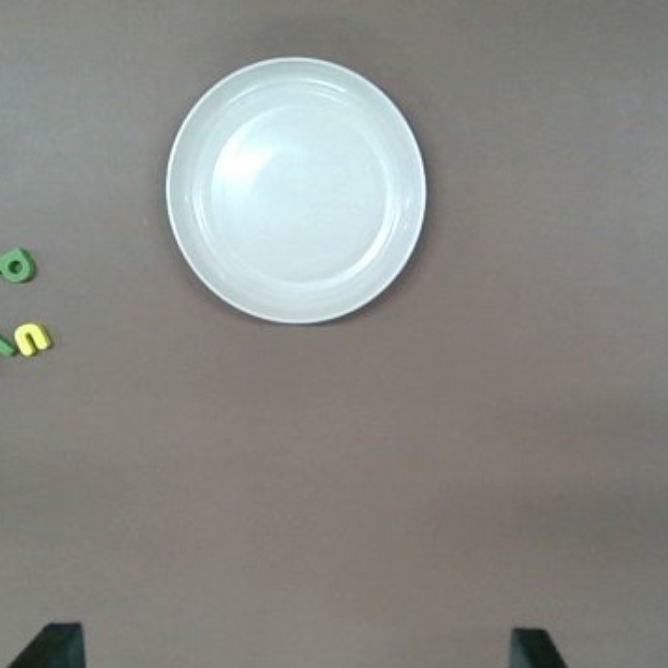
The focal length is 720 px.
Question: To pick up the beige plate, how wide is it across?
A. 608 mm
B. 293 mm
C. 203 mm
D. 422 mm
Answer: C

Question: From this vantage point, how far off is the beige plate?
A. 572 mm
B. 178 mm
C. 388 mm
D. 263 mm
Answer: A

